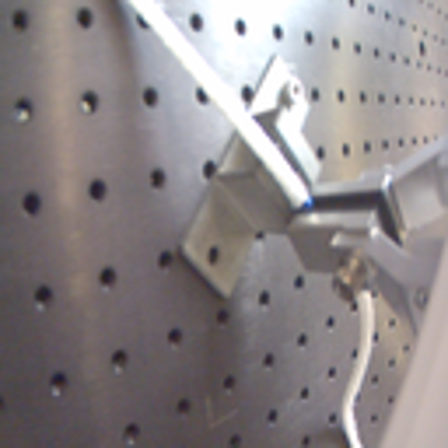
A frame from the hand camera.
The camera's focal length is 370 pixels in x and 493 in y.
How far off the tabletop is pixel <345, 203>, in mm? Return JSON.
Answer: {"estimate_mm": 56}
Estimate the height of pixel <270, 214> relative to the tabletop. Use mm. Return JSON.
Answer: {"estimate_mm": 21}
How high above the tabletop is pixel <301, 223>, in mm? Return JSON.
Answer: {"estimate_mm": 43}
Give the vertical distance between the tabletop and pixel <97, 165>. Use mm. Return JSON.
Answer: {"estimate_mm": 0}
